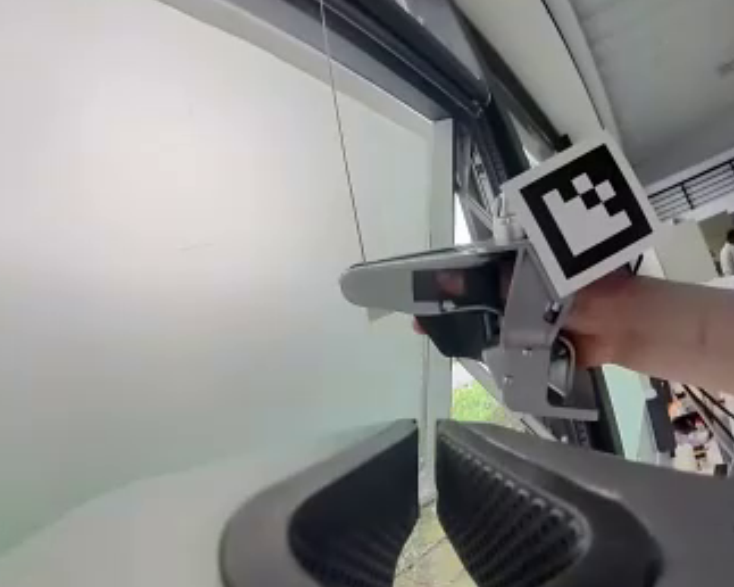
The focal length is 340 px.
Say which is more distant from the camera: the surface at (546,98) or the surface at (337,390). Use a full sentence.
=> Measured from the camera, the farther of the surface at (546,98) and the surface at (337,390) is the surface at (546,98).
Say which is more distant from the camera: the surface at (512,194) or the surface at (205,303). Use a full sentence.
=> Measured from the camera, the farther of the surface at (512,194) and the surface at (205,303) is the surface at (205,303).
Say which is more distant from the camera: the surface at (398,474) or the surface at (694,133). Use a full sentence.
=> Measured from the camera, the farther of the surface at (398,474) and the surface at (694,133) is the surface at (694,133).
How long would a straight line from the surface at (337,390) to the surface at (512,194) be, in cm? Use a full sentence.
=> The surface at (337,390) and the surface at (512,194) are 43.8 centimeters apart.
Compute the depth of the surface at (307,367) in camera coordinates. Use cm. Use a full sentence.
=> From the lens, the surface at (307,367) is about 48.8 centimeters away.
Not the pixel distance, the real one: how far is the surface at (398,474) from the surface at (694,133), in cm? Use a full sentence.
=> The direct distance between the surface at (398,474) and the surface at (694,133) works out to 440.2 centimeters.
